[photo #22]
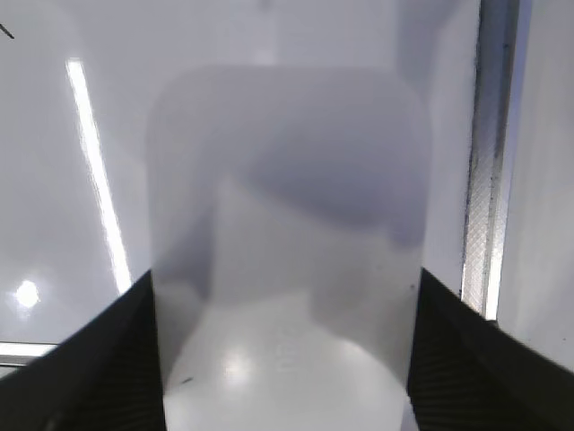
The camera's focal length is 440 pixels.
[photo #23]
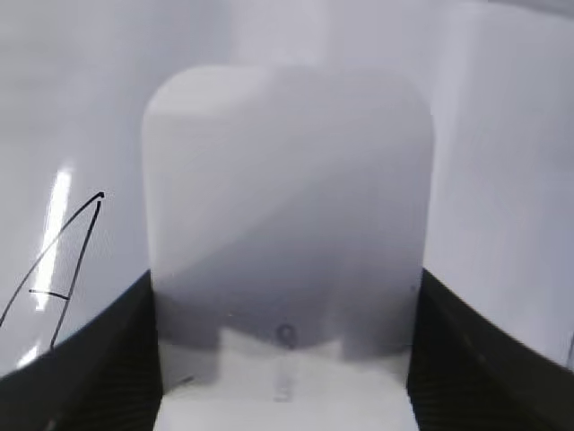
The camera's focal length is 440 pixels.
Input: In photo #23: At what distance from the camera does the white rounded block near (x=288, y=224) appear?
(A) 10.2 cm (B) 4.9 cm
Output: (A)
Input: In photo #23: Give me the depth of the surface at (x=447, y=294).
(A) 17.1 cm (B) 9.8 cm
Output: (B)
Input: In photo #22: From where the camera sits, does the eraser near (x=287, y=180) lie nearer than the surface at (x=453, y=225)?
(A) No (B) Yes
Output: (B)
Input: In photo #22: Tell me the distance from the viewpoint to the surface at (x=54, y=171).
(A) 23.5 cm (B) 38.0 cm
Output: (A)
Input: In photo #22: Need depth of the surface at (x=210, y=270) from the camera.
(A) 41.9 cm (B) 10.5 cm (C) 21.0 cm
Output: (B)
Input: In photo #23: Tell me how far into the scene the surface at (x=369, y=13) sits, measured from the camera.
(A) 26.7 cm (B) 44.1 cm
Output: (A)
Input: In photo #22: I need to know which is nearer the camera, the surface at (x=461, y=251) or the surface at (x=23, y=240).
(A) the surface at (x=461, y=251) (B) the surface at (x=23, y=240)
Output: (A)
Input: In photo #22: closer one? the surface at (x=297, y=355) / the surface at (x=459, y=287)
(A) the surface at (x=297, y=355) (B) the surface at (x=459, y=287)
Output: (A)
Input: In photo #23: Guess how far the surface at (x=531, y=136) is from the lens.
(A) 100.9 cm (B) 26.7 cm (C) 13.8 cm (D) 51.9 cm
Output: (B)
